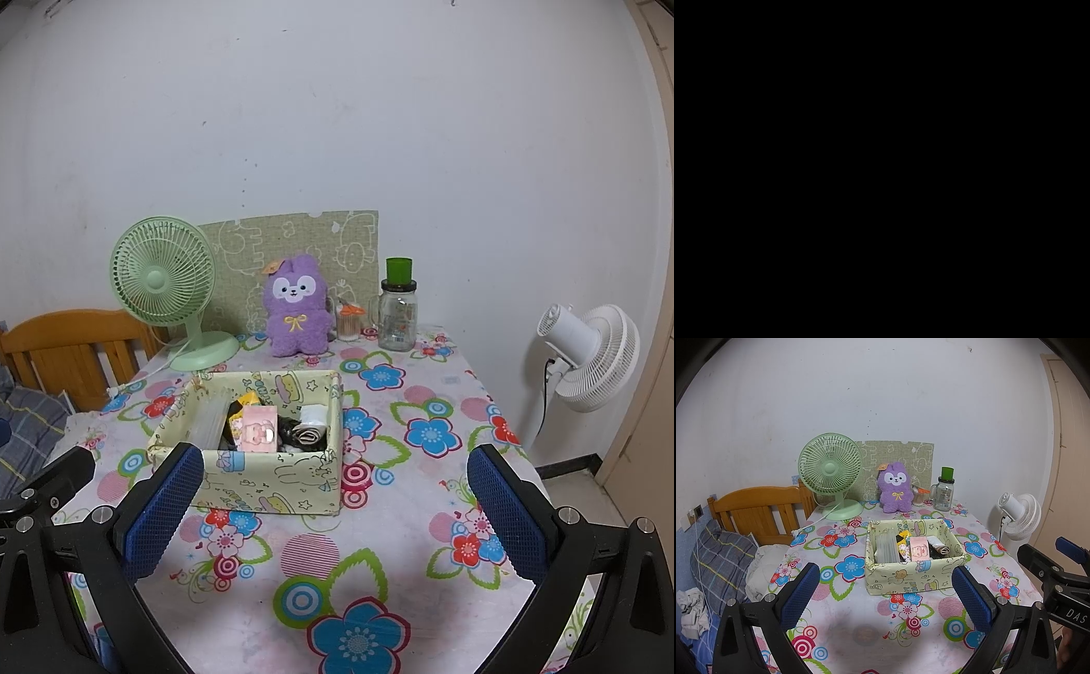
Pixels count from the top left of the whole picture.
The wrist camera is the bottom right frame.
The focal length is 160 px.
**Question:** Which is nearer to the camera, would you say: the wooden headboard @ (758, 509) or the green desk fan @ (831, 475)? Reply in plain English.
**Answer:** That would be the green desk fan.

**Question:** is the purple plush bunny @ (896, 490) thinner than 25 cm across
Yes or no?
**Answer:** yes

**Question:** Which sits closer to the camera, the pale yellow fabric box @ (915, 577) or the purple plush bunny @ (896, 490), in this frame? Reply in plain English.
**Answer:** The pale yellow fabric box, I think.

